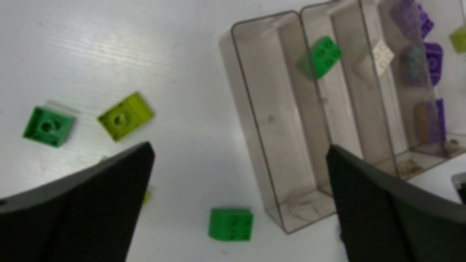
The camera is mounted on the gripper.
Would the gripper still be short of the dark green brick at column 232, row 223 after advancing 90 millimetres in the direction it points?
No
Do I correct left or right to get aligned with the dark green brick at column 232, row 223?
Left
